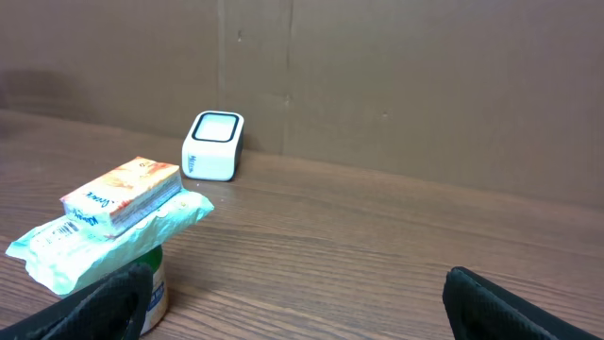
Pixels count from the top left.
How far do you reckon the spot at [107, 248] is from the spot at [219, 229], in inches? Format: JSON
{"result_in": 7.8}
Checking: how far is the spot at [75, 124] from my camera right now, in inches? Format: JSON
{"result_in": 28.3}
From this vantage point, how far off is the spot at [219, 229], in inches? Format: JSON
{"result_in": 16.0}
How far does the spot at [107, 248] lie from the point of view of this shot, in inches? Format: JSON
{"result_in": 8.3}
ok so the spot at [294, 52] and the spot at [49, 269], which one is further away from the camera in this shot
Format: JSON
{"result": "spot at [294, 52]"}
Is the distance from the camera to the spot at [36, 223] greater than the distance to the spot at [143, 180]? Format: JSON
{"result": true}
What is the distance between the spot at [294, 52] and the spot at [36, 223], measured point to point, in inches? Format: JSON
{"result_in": 18.4}
